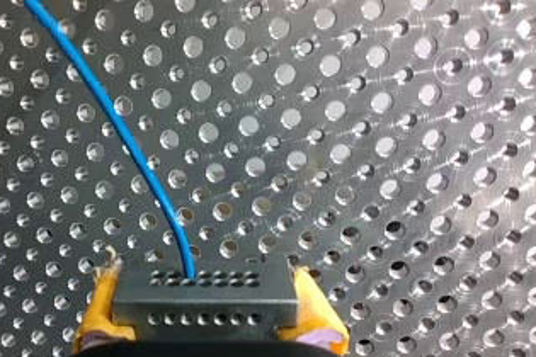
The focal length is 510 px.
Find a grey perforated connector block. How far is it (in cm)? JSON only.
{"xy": [230, 305], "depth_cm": 11.1}
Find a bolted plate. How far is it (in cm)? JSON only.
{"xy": [341, 121], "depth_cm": 23.6}
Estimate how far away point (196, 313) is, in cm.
11.2
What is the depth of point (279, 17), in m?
0.230
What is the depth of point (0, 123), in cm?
26.9
